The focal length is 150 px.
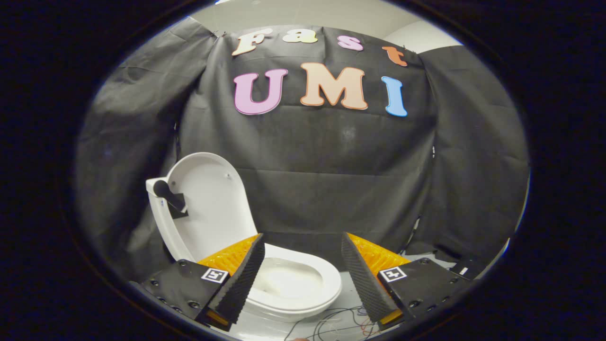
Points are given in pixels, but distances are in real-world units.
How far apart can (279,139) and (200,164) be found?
0.427 meters

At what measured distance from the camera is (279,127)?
71.7 centimetres

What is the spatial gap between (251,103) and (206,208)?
0.604 metres

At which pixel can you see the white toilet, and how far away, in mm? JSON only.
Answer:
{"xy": [284, 284], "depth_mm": 444}

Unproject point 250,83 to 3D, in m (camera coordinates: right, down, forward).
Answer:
(-0.296, -0.573, 0.644)

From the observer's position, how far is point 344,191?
0.802 meters

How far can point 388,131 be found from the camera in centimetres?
74.3

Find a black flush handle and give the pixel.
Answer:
[168,194]

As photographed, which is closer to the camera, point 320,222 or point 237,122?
point 237,122

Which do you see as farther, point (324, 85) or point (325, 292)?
point (324, 85)

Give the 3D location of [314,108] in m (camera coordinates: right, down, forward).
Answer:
(0.041, -0.385, 0.698)

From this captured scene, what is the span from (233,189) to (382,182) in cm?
76.4

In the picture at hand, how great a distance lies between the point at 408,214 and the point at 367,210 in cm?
33.5

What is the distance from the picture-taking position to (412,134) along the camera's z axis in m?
0.751

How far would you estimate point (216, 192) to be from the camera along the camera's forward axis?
1.561 ft

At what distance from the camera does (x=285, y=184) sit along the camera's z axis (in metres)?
0.772

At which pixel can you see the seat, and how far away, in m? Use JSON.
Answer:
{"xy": [326, 279], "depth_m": 0.351}

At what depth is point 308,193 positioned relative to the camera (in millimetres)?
786

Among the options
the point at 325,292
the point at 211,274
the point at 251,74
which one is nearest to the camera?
the point at 211,274

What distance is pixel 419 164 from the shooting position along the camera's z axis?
0.816 meters

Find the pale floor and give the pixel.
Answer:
[348, 284]

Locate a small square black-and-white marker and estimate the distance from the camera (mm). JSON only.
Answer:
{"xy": [214, 274], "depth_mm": 61}
